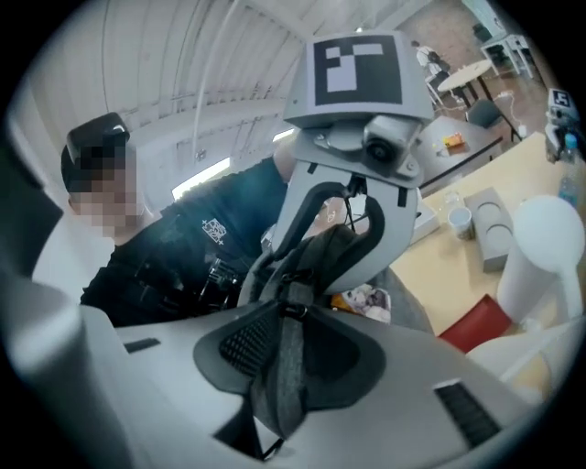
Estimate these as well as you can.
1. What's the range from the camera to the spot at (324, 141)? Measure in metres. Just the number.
0.103
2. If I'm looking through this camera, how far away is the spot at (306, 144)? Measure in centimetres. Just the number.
11.1
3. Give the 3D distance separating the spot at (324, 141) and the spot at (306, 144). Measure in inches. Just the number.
0.7
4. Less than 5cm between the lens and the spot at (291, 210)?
No.
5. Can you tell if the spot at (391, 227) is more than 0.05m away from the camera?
Yes.
